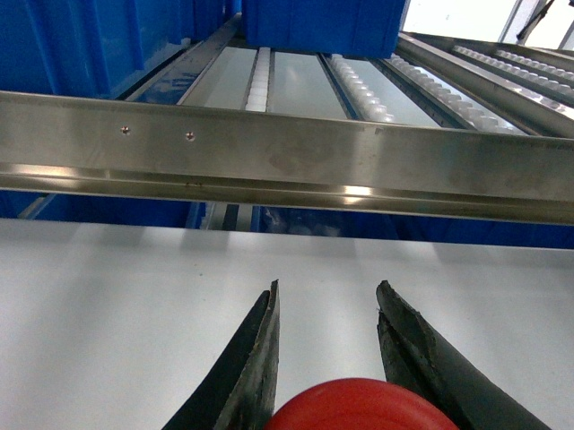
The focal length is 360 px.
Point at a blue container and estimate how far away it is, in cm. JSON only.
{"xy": [352, 27], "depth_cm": 74.8}
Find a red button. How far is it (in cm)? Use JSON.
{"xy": [355, 403], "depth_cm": 6.2}
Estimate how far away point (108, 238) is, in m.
0.427
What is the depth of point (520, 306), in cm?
42.0
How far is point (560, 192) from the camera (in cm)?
38.3
